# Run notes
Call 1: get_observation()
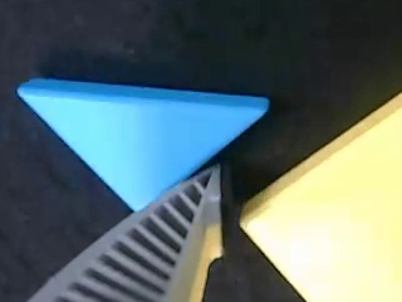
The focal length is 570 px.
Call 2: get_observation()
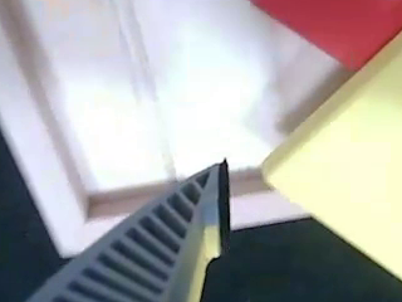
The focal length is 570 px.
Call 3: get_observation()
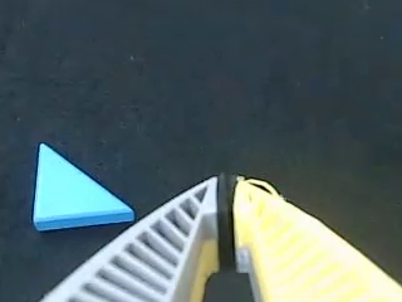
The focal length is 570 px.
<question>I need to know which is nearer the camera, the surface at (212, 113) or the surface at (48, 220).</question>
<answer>the surface at (48, 220)</answer>
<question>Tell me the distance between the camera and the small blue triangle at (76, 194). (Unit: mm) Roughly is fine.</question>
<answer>212 millimeters</answer>
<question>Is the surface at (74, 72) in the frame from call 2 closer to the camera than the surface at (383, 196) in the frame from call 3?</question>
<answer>yes</answer>
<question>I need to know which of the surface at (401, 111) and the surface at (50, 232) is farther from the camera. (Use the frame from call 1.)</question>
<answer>the surface at (50, 232)</answer>
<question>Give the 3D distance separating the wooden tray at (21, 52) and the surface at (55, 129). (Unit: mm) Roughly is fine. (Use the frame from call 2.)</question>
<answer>21 millimeters</answer>
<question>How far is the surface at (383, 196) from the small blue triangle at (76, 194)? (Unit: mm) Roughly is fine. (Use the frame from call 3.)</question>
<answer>116 millimeters</answer>
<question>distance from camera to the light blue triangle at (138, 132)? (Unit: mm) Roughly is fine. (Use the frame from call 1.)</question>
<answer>105 millimeters</answer>
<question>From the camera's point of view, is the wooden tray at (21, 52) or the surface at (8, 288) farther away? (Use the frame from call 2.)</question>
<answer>the surface at (8, 288)</answer>
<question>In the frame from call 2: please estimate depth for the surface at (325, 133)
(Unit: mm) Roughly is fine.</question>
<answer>123 millimeters</answer>
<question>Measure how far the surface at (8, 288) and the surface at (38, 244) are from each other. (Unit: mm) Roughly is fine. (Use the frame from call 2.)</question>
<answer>20 millimeters</answer>
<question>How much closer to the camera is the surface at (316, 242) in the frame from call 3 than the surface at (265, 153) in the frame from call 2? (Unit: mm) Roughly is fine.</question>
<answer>45 millimeters</answer>
